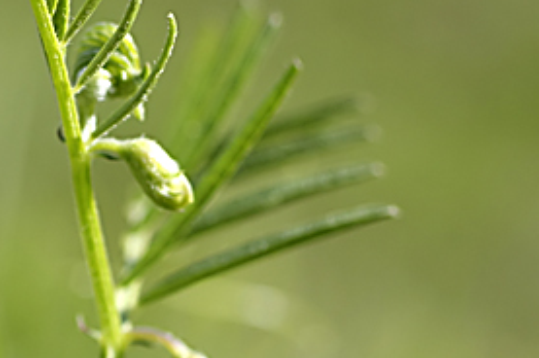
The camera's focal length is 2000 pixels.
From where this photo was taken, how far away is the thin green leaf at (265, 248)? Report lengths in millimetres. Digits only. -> 189
